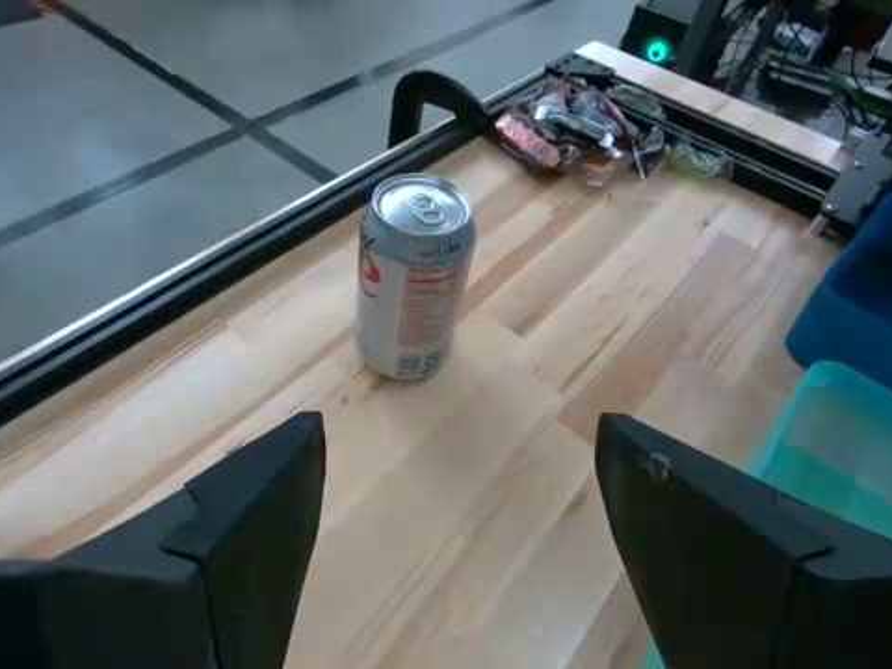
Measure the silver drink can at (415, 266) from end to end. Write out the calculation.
True size ~ 13.0 cm
Opposite edges: (411, 380), (419, 174)
Size in pixels = sqrt((419 - 411)**2 + (380 - 174)**2) = 206 px
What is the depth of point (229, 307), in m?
0.429
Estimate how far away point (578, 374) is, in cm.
42.2
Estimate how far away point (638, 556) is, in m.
0.091
